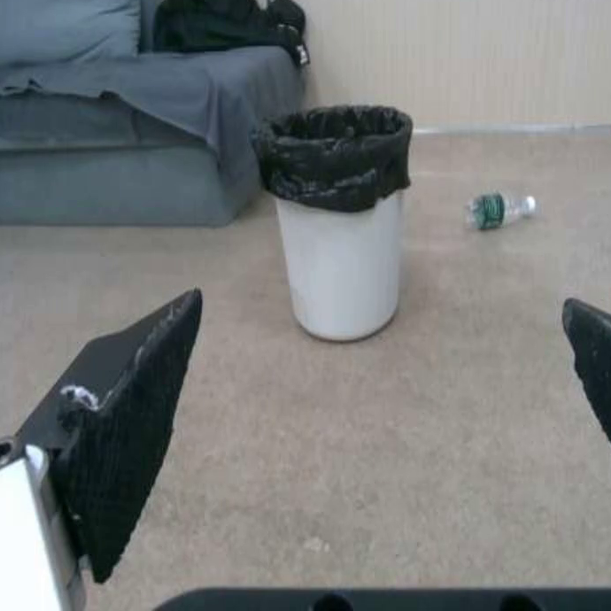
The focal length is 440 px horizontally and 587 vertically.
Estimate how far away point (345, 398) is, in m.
0.641
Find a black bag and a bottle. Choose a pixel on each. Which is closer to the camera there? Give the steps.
Black bag: at (339, 158), depth ≈ 61.6 cm
Bottle: at (490, 211), depth ≈ 100.6 cm
Depths: 61.6 < 100.6
Closer: black bag
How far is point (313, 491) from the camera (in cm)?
52.4
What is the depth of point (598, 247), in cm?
91.2
